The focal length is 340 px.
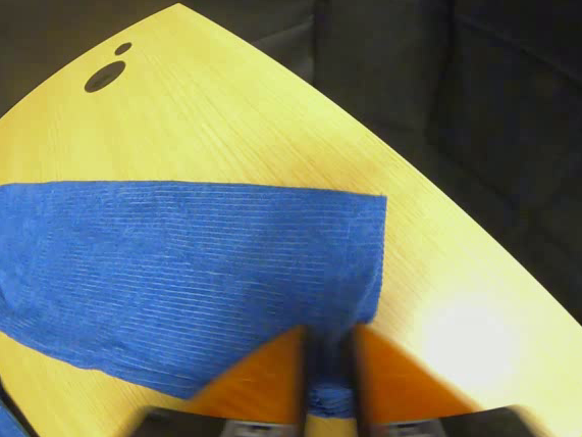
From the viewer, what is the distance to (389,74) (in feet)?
1.86

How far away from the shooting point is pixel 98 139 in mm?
231

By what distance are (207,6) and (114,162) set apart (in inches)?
15.93

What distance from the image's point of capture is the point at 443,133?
578 mm

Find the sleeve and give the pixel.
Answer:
[161, 274]

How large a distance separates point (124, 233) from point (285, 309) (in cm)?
11.6

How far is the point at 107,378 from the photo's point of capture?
14.2 cm

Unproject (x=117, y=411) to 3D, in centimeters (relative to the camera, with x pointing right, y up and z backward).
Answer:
(-10.0, -12.1, -13.2)

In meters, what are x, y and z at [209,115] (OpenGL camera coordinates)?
(-0.060, 0.083, -0.221)

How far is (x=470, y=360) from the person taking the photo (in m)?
0.13

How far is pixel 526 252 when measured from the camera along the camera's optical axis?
1.955 ft

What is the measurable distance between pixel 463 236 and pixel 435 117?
0.52m

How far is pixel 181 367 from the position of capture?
5.64 inches

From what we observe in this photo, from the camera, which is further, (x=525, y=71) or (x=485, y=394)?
(x=525, y=71)

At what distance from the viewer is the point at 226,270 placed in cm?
16.9

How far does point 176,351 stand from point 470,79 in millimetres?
571

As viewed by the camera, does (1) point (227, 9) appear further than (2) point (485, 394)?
Yes
